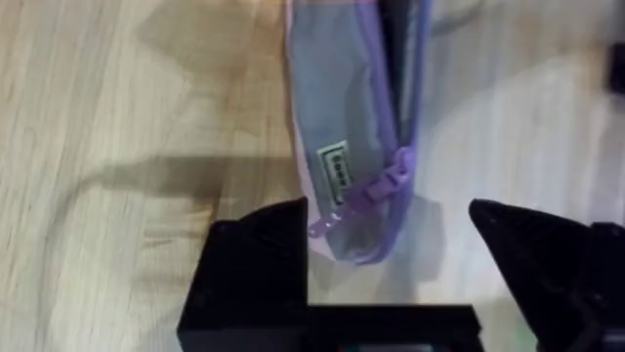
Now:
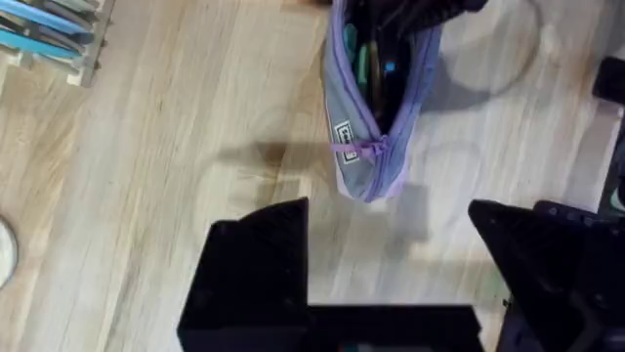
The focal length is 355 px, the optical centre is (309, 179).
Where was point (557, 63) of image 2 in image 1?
[562, 47]
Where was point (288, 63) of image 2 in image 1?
[216, 57]
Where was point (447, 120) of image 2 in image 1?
[446, 131]
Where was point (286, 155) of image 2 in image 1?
[225, 200]
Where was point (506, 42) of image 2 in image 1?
[504, 26]
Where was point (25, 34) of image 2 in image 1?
out of view
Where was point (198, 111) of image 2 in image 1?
[68, 140]
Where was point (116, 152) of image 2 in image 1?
out of view
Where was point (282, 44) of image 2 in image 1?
[204, 29]
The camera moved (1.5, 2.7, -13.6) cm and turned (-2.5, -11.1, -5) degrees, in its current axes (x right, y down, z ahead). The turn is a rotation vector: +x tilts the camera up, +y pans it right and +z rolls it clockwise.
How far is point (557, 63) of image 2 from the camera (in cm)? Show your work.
In image 1: (562, 47)
Lens distortion: small
Corrected for the turn = (562, 47) rotated by (2.5, 11.1, 5) degrees = (705, 33)
Shift in x = 705 - 557 = 148 px
Pixels from centre = 705 - 309 = 396 px
Depth = (focal length · move right - pixels from centre · move ahead) / shift = (355 · 1.5 - 396 · (-13.6)) / 148 = (532.5 - (-5385.6)) / 148 = 5918.1 / 148 = 40.0 cm
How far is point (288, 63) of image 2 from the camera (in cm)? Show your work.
In image 1: (216, 57)
Lens distortion: small
Corrected for the turn = (216, 57) rotated by (2.5, 11.1, 5) degrees = (297, 39)
Shift in y = 39 - 63 = -24 px
Pixels from centre = 39 - 179 = -140 px
Depth = (focal length · move down - pixels from centre · move ahead) / shift = (355 · 2.7 - (-140) · (-13.6)) / (-24) = (958.5 - 1904) / (-24) = -945.5 / (-24) = 39.4 cm
